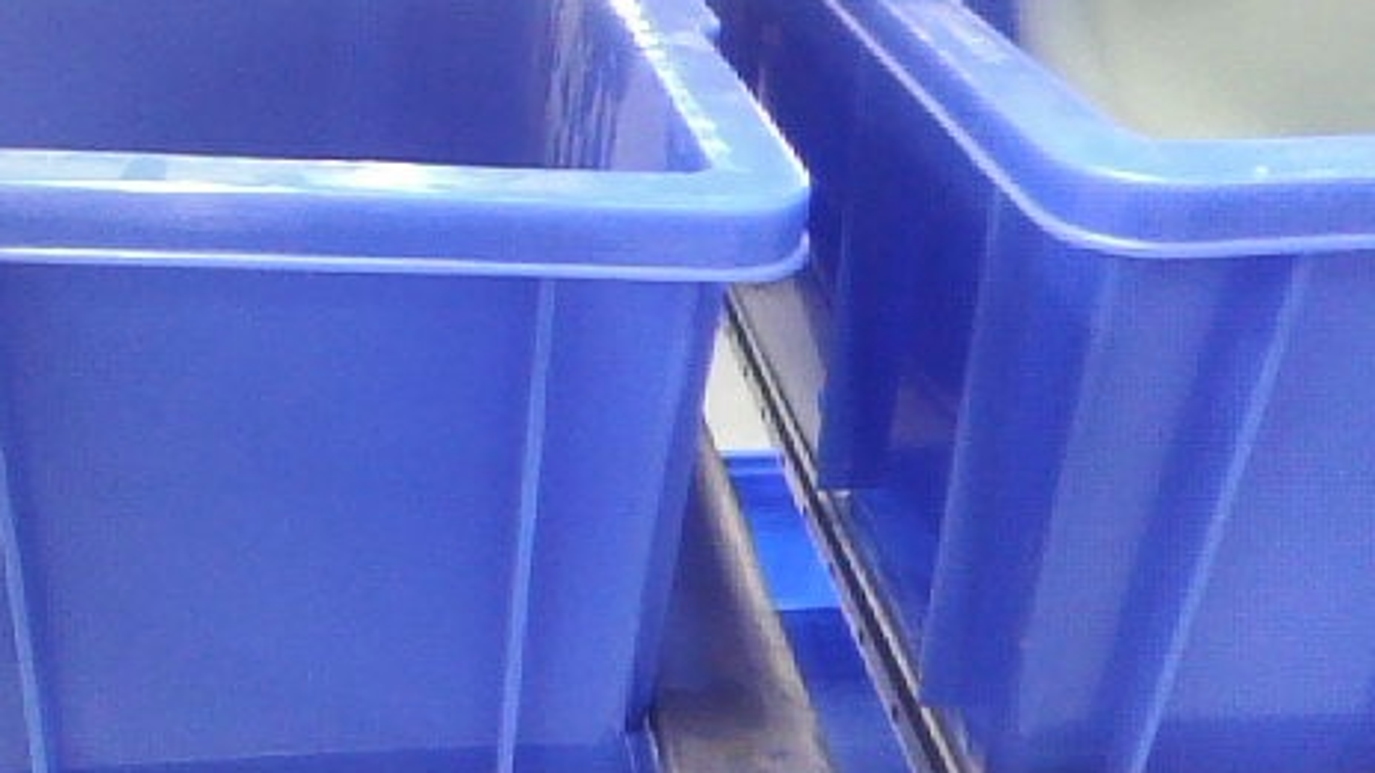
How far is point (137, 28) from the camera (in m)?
0.554
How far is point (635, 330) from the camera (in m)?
0.275
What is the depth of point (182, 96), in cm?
56.8
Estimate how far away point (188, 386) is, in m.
0.276
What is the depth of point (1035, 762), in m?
0.341
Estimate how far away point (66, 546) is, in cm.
29.3
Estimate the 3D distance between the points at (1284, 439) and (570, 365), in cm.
14.7
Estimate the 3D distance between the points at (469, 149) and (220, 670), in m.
0.331
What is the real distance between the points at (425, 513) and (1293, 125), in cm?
28.4
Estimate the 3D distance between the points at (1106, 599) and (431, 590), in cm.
14.6
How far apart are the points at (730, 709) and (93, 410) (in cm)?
17.0
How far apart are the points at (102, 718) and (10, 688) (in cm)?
2.0
